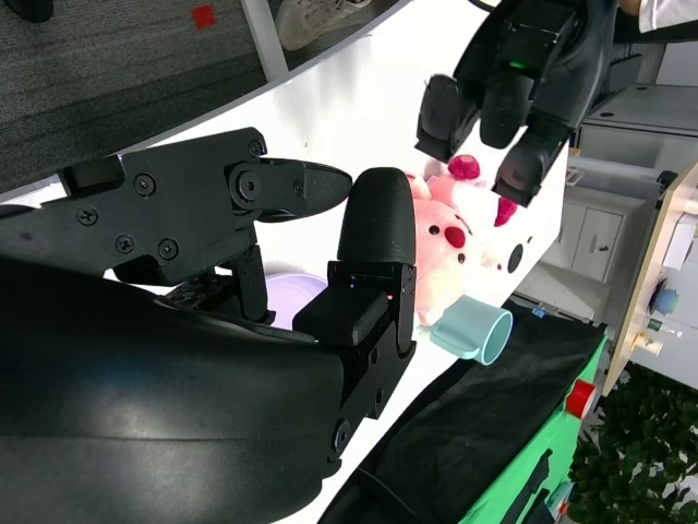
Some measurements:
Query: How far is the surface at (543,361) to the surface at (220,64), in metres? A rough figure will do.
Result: 1.06 m
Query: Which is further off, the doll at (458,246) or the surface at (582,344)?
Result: the surface at (582,344)
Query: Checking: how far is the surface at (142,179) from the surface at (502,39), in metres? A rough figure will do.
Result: 0.24 m
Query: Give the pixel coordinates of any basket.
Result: not in the image
